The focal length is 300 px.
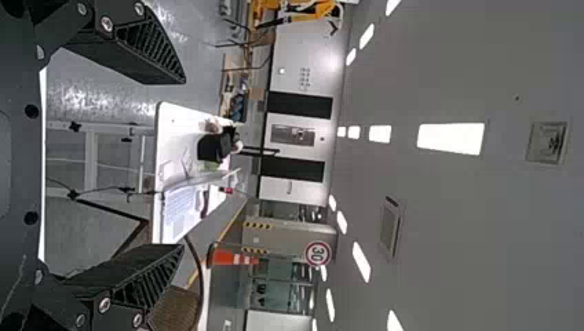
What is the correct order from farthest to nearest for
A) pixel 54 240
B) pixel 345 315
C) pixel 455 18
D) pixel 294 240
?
pixel 294 240
pixel 345 315
pixel 455 18
pixel 54 240

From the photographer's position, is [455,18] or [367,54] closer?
[455,18]

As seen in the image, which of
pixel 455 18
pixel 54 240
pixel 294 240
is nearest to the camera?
pixel 54 240

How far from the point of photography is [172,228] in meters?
1.25

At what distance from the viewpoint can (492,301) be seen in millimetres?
2144

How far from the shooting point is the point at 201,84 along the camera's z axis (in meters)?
3.63

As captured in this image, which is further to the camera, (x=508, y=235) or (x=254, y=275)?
(x=254, y=275)

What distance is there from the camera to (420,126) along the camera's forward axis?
11.865 feet

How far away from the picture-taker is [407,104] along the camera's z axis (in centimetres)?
410.9

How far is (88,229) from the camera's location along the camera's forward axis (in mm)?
1882

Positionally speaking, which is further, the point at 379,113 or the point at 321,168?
the point at 321,168

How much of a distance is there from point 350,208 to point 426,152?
356.2 cm

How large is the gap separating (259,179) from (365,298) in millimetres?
5351

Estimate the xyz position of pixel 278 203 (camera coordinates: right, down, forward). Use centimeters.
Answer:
(-44.6, 127.2, 964.2)

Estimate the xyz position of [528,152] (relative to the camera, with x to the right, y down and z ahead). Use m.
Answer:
(1.548, -0.076, 1.940)

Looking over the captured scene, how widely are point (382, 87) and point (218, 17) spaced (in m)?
2.98

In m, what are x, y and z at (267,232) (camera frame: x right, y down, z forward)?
(-0.630, 1.736, 7.574)

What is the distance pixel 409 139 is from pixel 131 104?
10.588 feet

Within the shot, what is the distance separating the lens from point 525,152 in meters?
1.98

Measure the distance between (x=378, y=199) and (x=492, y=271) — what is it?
107.89 inches

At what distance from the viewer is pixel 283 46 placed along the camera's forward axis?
9254mm

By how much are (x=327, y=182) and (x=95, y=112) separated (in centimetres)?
819.7

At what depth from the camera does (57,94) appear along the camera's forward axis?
1.50 meters
